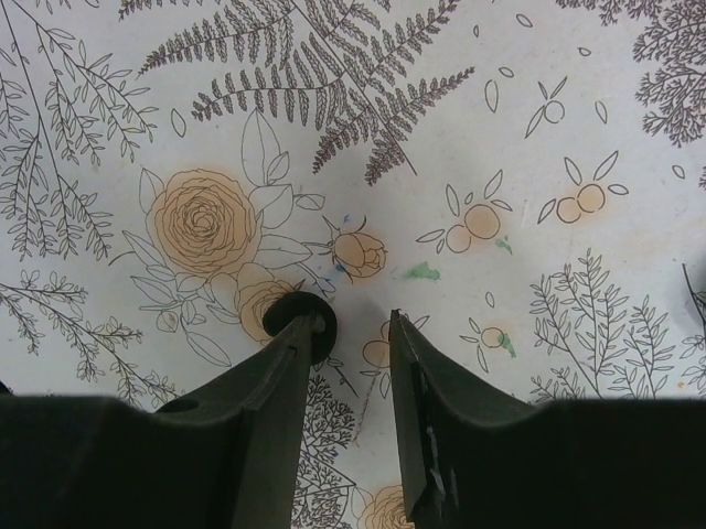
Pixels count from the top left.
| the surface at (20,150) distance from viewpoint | 15.4 cm |
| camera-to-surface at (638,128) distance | 13.9 cm |
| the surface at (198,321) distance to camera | 16.5 cm |
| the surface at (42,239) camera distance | 16.2 cm |
